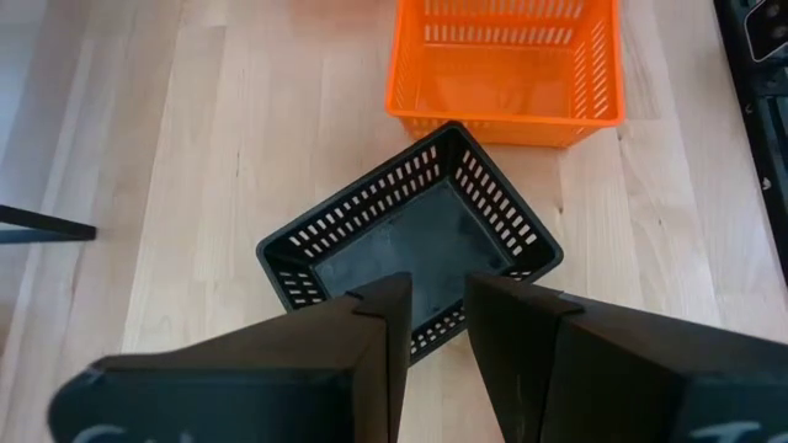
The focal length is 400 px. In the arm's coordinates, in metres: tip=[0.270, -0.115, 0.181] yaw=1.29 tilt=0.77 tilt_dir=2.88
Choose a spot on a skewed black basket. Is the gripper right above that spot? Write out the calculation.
Skewed black basket: pixel (431, 219)
Spot straight below the gripper: (419, 360)
Gap right in the picture ≈ 0.012 m
Gap up in the picture ≈ 0.100 m
Picture right, in the arm's axes = (cos(yaw), sin(yaw)) = (cos(1.29), sin(1.29)) = (0.277, 0.961)
Picture up, in the arm's axes = (-sin(yaw), cos(yaw)) = (-0.961, 0.277)
Move = gap right · picture right + gap up · picture up = 0.012 · (0.277, 0.961) + 0.100 · (-0.961, 0.277) = (-0.093, 0.039) m
Goal = tip + move = (0.270, -0.115) + (-0.093, 0.039) = (0.177, -0.076) m
Length of the move = √((-0.093)² + 0.039²) = 0.101 m
Lined up (within 0.02 m)? 0.101 ≥ 0.02, so no
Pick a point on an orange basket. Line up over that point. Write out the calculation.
Orange basket: pixel (507, 63)
Spot straight below the gripper: (419, 360)
Gap right in the picture ≈ 0.080 m
Gap up in the picture ≈ 0.236 m
Picture right, in the arm's axes = (cos(yaw), sin(yaw)) = (cos(1.29), sin(1.29)) = (0.277, 0.961)
Picture up, in the arm's axes = (-sin(yaw), cos(yaw)) = (-0.961, 0.277)
Move = gap right · picture right + gap up · picture up = 0.080 · (0.277, 0.961) + 0.236 · (-0.961, 0.277) = (-0.205, 0.142) m
Goal = tip + move = (0.270, -0.115) + (-0.205, 0.142) = (0.065, 0.027) m
Length of the move = √((-0.205)² + 0.142²) = 0.249 m
Lined up before the move (within 0.02 m)? 0.249 ≥ 0.02, so no
